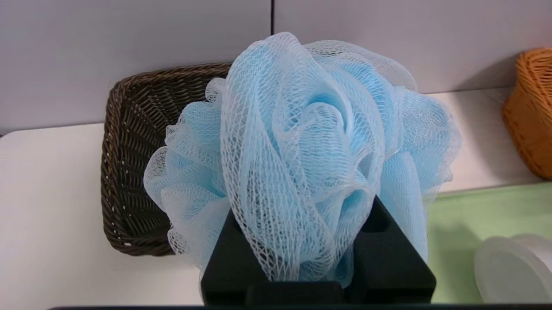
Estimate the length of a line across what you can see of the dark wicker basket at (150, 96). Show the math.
Real span ≈ 19.9 cm
Opposite edges: (117, 249), (173, 69)
Apparent span = √((173 - 117)² + (249 - 69)²) = 189 px
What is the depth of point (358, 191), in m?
0.112
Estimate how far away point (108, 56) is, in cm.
31.5
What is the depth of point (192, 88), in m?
0.335
